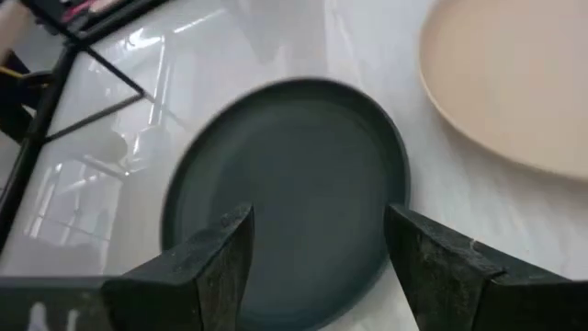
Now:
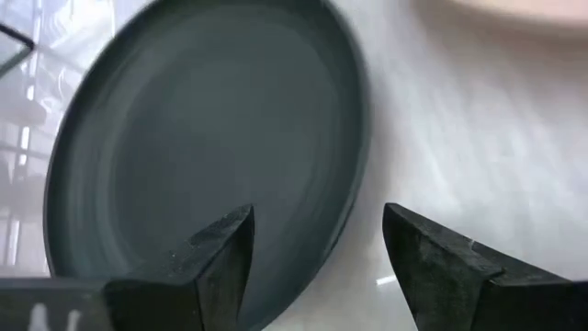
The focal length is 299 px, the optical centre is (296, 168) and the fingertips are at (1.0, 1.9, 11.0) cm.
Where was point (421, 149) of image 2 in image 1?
[440, 221]
